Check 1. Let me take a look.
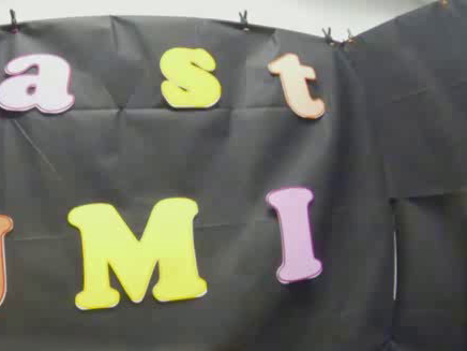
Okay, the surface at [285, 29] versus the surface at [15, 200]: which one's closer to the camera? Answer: When the surface at [285, 29] and the surface at [15, 200] are compared by distance to the camera, the closer is the surface at [15, 200].
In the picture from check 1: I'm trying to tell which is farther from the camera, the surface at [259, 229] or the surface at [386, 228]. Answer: Looking at the surface at [259, 229] and the surface at [386, 228], the one further back is the surface at [386, 228].
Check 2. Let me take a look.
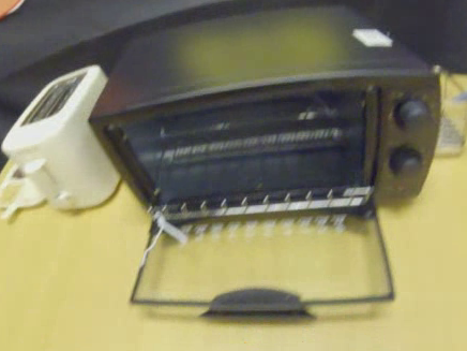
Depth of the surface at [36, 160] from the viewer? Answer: The image puts the surface at [36, 160] at a depth of 399 mm.
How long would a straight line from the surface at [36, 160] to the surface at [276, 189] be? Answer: Between the surface at [36, 160] and the surface at [276, 189], the distance is 309 mm.
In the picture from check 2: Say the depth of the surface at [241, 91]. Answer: The depth of the surface at [241, 91] is 303 mm.
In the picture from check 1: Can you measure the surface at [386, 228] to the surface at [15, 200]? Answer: The surface at [386, 228] and the surface at [15, 200] sit about 1298 mm from each other.
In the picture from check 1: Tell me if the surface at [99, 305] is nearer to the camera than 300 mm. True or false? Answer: false
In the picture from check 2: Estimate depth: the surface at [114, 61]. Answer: From the lens, the surface at [114, 61] is about 640 mm away.
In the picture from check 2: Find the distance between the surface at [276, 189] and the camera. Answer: The camera sees the surface at [276, 189] at a depth of 412 mm.
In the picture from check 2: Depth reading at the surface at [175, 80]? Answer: Along the camera's viewing axis, the surface at [175, 80] is 337 mm out.
